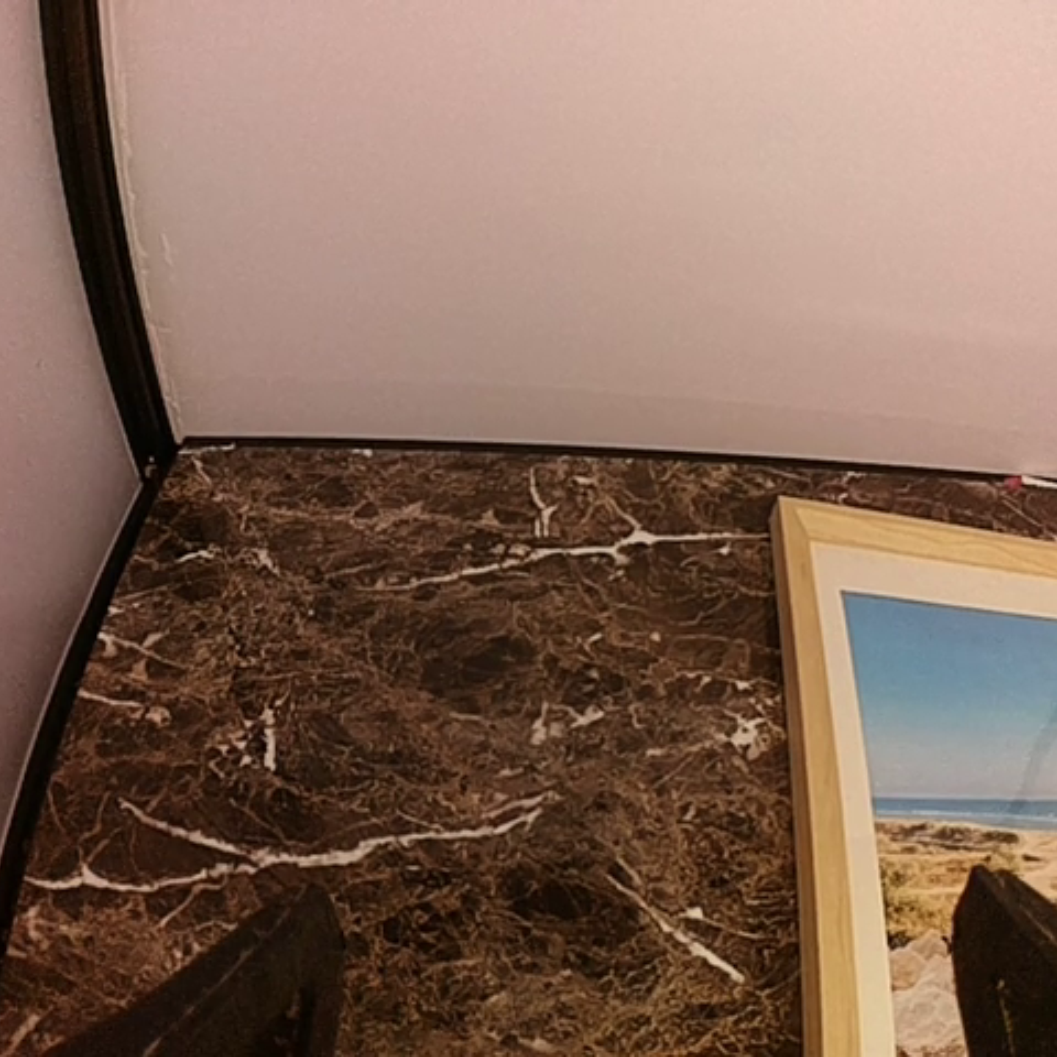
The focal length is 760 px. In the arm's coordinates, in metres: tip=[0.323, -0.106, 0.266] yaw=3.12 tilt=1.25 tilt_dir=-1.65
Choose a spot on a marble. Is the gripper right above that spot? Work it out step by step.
Marble: at (459, 692)
Spot straight below the gripper: below the image
Error right in the image ~ -0.060 m
Error up in the image ~ 0.210 m
Image right, in the arm's axes = (cos(yaw), sin(yaw)) = (cos(3.12), sin(3.12)) = (-1.000, 0.022)
Image up, in the arm's axes = (-sin(yaw), cos(yaw)) = (-0.022, -1.000)
Move = error right * image right + error up * image up = -0.060 * (-1.000, 0.022) + 0.210 * (-0.022, -1.000) = (0.055, -0.211) m
Target = tip + move = (0.323, -0.106) + (0.055, -0.211) = (0.378, -0.317) m
Length of the move = sqrt(0.055**2 + (-0.211)**2) = 0.218 m
Lined up (within 0.02 m)? 0.218 >= 0.02, so no
